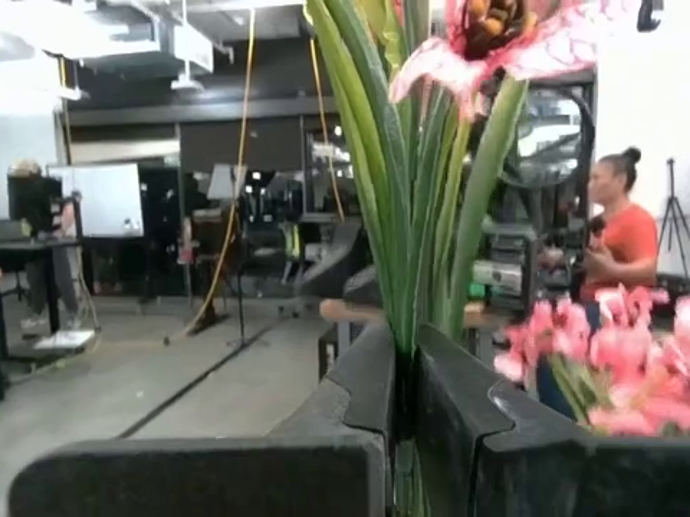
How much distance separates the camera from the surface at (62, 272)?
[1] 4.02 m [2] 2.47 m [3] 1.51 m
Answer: 1
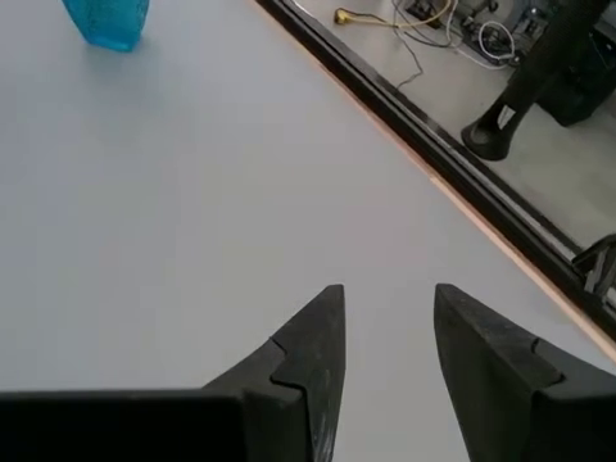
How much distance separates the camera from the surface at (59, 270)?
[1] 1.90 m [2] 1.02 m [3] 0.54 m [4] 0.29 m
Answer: 4
